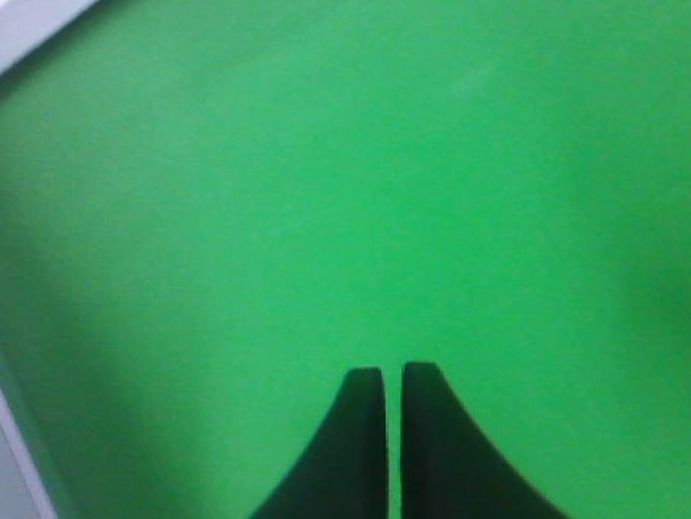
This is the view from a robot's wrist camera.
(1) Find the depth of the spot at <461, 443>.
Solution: 0.093 metres
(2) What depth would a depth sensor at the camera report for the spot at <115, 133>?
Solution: 0.304 metres
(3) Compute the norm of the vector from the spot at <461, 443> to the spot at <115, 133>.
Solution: 0.251 metres
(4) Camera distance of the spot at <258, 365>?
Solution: 0.251 metres
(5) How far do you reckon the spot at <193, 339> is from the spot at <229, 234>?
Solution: 0.042 metres
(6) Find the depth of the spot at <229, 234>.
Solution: 0.261 metres
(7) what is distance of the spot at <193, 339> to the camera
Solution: 0.270 metres
